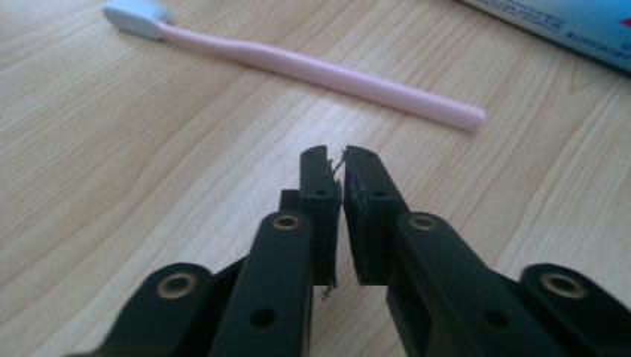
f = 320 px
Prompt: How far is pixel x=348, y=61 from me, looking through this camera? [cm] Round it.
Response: 16 centimeters

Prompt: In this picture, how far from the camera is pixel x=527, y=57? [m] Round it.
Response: 0.17 meters

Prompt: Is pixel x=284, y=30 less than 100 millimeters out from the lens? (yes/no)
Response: no

